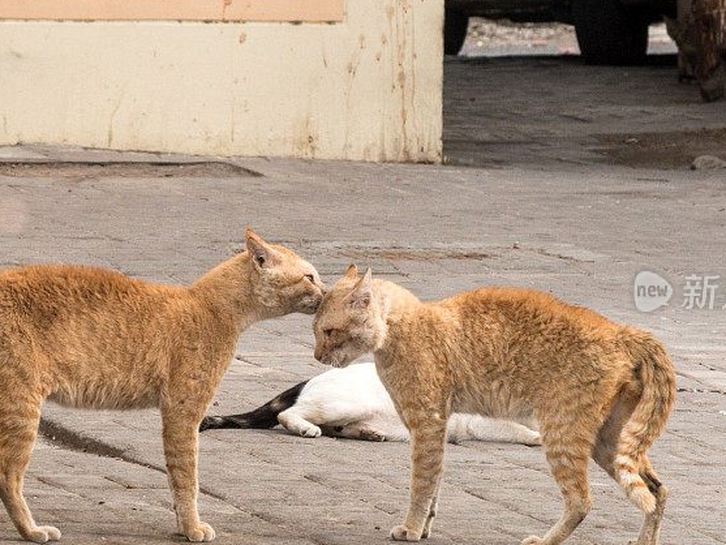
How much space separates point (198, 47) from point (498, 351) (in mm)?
19413

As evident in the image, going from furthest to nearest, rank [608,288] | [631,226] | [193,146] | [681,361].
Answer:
[193,146]
[631,226]
[608,288]
[681,361]

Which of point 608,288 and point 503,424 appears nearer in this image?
point 503,424

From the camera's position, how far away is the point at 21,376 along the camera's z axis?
10114mm

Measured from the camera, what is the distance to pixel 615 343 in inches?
425

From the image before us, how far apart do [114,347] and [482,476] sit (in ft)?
9.49

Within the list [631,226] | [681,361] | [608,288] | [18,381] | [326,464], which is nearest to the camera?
[18,381]

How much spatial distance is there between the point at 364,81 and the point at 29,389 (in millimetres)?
21180

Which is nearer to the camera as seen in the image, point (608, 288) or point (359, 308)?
point (359, 308)

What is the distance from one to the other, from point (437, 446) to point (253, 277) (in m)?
0.89

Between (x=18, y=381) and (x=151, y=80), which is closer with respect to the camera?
(x=18, y=381)

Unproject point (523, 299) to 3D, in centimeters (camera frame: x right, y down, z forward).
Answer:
(58, 10, 1116)

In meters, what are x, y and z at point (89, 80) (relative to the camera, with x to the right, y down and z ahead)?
(-2.61, -1.83, 29.55)

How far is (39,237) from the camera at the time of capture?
22.5 metres

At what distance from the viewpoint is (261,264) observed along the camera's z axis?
1101 cm

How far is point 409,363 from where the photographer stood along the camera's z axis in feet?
36.1

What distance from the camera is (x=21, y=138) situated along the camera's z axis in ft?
96.6

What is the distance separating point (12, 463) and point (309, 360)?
6.77 metres

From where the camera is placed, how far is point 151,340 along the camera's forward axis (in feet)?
34.9

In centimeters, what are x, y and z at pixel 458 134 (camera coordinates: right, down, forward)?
(114, -165, 3725)

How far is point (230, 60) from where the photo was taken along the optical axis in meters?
30.3

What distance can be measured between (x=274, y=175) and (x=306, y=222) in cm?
437

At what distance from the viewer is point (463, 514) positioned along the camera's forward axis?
38.4 feet
